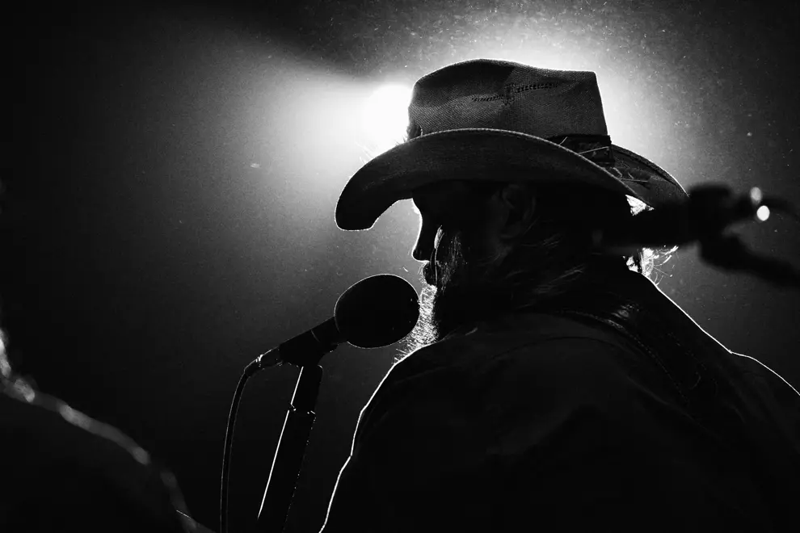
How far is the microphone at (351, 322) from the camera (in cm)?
941.0
